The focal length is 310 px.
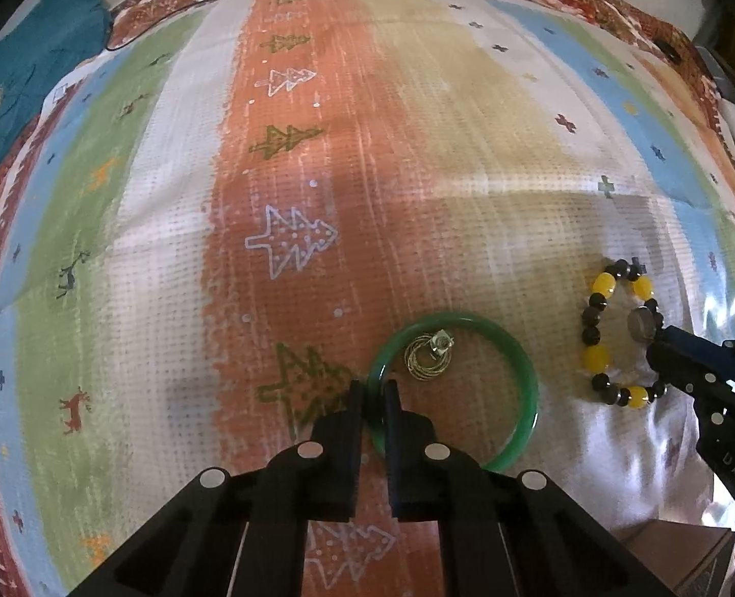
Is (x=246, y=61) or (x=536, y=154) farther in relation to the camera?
(x=246, y=61)

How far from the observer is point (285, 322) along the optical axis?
0.126 meters

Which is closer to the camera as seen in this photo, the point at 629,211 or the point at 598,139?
the point at 629,211

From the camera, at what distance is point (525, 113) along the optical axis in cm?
16.9

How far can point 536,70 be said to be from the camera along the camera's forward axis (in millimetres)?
194

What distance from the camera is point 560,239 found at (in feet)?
0.458

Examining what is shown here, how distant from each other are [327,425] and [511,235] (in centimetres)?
12.0

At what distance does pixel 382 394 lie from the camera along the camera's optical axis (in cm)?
11.4

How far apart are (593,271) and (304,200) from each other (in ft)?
0.505

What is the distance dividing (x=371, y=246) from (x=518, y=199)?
84 millimetres

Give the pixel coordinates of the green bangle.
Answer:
(522,372)

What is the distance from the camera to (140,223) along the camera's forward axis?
0.450ft

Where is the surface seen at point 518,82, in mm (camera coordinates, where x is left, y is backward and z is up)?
(-117, -183, 172)

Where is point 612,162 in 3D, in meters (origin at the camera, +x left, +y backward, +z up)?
(-0.177, -0.160, 0.102)

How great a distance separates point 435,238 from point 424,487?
0.352 feet

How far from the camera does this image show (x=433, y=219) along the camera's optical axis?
0.142m

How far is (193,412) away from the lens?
0.363 feet

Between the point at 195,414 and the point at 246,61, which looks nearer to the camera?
the point at 195,414
